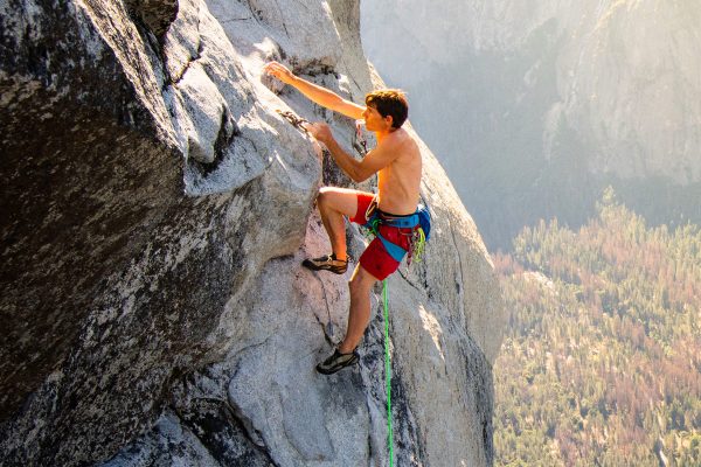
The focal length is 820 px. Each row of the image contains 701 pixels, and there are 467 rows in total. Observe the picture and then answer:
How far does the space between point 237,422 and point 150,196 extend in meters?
2.97

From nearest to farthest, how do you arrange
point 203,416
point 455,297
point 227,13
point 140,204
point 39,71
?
point 39,71, point 140,204, point 203,416, point 227,13, point 455,297

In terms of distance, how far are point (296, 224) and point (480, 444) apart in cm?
674

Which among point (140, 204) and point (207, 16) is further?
point (207, 16)

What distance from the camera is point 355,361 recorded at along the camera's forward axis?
373 inches

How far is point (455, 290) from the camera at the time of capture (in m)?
14.7

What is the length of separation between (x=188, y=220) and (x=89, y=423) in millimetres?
1979

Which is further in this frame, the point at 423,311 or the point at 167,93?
the point at 423,311

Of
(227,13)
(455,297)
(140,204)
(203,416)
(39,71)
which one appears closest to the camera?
(39,71)

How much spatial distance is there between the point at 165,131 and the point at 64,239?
3.53 feet

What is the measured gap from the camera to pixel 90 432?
23.7 ft

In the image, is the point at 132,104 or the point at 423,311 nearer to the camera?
the point at 132,104

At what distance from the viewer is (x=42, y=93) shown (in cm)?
498

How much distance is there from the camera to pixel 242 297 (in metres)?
8.62

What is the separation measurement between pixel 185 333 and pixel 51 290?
199 centimetres

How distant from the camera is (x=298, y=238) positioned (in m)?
9.39

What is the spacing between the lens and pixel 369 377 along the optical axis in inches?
388

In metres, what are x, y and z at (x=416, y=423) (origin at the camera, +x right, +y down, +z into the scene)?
(0.86, 2.47, 10.69)

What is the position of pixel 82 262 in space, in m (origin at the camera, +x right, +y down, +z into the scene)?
(-2.01, 0.21, 6.15)

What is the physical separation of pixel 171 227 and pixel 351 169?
8.45ft

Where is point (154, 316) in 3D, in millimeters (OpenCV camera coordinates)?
(-1761, 752, 7379)

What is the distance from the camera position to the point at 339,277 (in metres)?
10.0

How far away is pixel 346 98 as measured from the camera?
42.3ft
